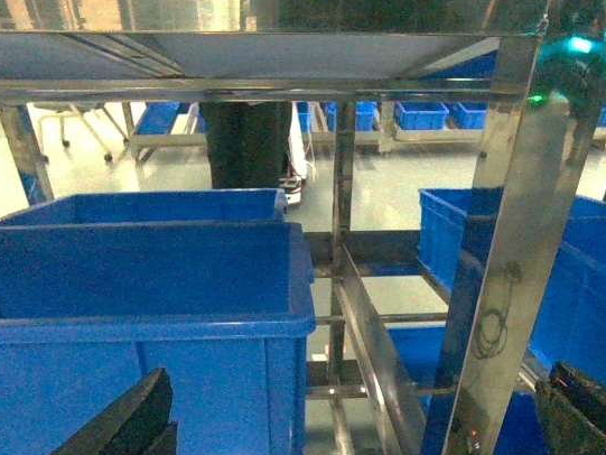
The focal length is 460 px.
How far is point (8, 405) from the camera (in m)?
0.373
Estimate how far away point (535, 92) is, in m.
0.195
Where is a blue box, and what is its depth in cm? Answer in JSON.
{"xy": [33, 333], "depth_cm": 33.0}
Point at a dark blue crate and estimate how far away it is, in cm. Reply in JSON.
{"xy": [234, 204], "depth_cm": 94.5}
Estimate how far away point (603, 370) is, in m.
0.469
